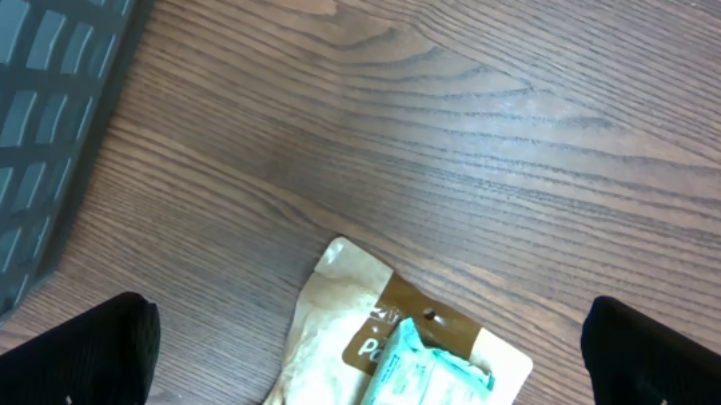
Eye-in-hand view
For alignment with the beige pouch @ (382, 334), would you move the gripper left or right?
Right.
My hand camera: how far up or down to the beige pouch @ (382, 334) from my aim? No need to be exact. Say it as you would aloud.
Down: one hundred thirty-three millimetres.
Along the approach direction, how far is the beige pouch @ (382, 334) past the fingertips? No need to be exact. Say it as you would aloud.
One hundred eighteen millimetres.
